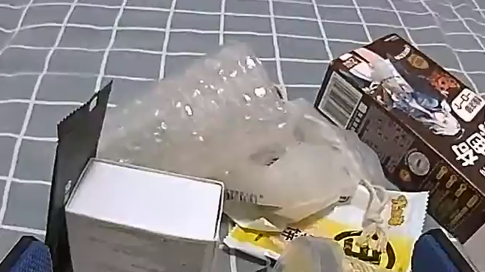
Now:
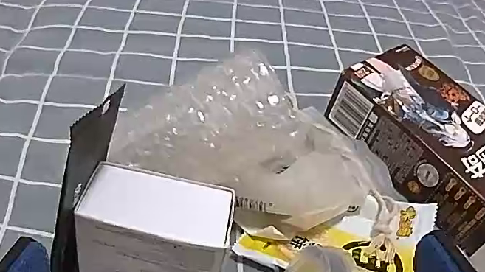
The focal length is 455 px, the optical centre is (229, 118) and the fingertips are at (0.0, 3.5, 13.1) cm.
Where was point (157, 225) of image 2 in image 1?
[148, 220]
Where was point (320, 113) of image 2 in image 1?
[310, 104]
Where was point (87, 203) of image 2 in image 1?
[78, 200]
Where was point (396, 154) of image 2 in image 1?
[387, 143]
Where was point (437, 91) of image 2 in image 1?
[426, 80]
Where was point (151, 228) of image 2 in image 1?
[142, 223]
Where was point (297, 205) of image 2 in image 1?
[287, 196]
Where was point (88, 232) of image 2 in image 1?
[80, 229]
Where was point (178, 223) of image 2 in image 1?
[168, 218]
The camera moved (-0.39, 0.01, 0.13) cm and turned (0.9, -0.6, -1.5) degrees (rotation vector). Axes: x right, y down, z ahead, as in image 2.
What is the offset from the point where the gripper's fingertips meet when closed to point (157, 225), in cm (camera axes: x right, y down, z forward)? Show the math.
Same point in image 1: (148, 220)
Lens distortion: small
With the camera's turn undone = (148, 220) rotated by (-0.9, 0.6, 1.5) degrees = (150, 225)
Disparity in x = 150 - 157 = -7 px, too small to triangulate
Estimated depth: about 19.6 cm
Right of the camera = (x - centre x) * depth / focal length = (157 - 229) * 19.6 / 455 = -3.1 cm
Down from the camera = (y - centre y) * depth / focal length = (225 - 118) * 19.6 / 455 = 4.6 cm
From the fingertips = (right, down, depth) - fingertips = (-3.1, 4.6, 19.6) - (0.0, 3.5, 13.1) = (-3.1, 1.1, 6.5) cm
Between the fingers? no
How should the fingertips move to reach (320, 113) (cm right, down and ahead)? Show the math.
Same point in image 1: (310, 104)
Lens distortion: small
With the camera's turn undone = (310, 104) rotated by (-0.9, 0.6, 1.5) degrees = (315, 113)
Disparity in x = 315 - 320 = -5 px, too small to triangulate
Estimated depth: about 34.9 cm
Right of the camera = (x - centre x) * depth / focal length = (320 - 229) * 34.9 / 455 = 7.0 cm
Down from the camera = (y - centre y) * depth / focal length = (113 - 118) * 34.9 / 455 = -0.4 cm
From the fingertips = (right, down, depth) - fingertips = (7.0, -0.4, 34.9) - (0.0, 3.5, 13.1) = (7.0, -3.9, 21.8) cm
Between the fingers? no
